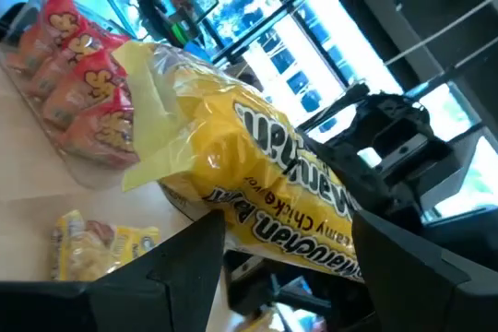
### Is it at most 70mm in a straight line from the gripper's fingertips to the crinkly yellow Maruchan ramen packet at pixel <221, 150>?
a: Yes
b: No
a

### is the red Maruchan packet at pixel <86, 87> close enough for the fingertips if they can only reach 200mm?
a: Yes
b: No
b

